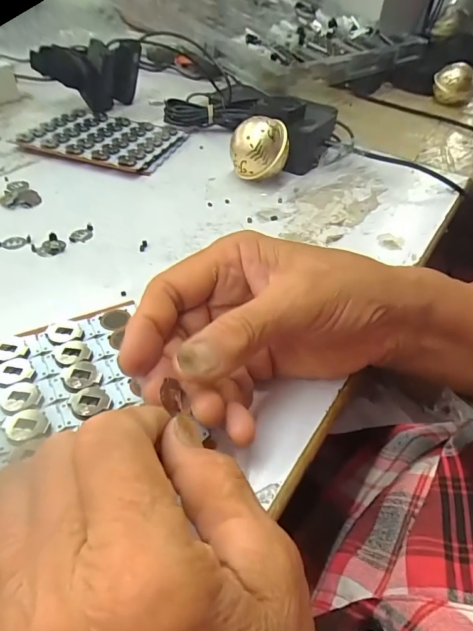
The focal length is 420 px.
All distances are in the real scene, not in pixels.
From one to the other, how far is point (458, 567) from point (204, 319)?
0.163 m

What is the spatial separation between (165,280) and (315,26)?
2.031 ft

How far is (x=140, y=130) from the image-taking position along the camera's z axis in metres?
0.462

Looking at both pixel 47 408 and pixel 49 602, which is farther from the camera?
pixel 47 408

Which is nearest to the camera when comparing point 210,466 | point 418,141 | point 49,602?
point 49,602

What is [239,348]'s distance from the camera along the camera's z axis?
6.88 inches

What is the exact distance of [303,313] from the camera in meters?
0.178

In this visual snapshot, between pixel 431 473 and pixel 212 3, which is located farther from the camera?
pixel 212 3

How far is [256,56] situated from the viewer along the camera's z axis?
54.0cm

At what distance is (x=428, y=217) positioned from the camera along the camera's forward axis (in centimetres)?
38.6

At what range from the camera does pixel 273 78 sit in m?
0.561

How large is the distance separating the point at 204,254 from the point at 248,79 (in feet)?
1.357

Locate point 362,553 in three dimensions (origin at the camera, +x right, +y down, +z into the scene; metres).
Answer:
(0.068, 0.129, 0.226)

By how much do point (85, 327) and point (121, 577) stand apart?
0.176 metres

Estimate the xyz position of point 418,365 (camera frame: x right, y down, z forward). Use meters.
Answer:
(0.105, 0.029, 0.240)

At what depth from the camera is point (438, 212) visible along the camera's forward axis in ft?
1.301

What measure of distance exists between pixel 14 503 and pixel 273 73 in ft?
1.899

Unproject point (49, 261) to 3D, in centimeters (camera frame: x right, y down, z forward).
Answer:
(-13.6, -3.9, 30.3)

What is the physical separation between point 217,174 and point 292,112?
9.3cm

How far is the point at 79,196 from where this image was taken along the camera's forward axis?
14.47 inches

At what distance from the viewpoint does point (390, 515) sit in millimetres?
233

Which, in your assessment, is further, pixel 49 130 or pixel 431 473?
pixel 49 130

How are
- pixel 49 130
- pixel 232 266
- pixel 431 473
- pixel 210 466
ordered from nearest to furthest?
pixel 210 466 → pixel 232 266 → pixel 431 473 → pixel 49 130
